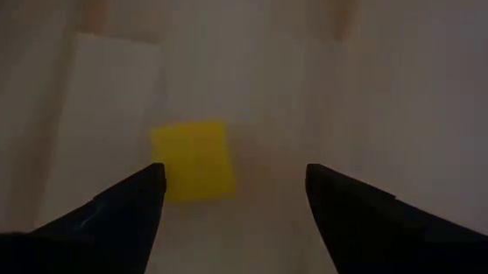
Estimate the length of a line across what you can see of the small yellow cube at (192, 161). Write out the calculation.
Actual size: about 3.1 cm
Edge pixels: (185, 123), (199, 200)
Apparent size = sqrt((199 - 185)^2 + (200 - 123)^2) = 78 px
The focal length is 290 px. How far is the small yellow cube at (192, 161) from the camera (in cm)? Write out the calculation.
Depth = focal length * actual size / apparent size = 290 * 3.1 / 78 = 11.5 cm
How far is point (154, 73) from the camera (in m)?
0.143
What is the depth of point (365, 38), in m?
0.146
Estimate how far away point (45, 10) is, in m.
0.145
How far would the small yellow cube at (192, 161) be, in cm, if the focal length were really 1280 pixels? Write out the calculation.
Depth = focal length * actual size / apparent size = 1280 * 3.1 / 78 = 50.9 cm
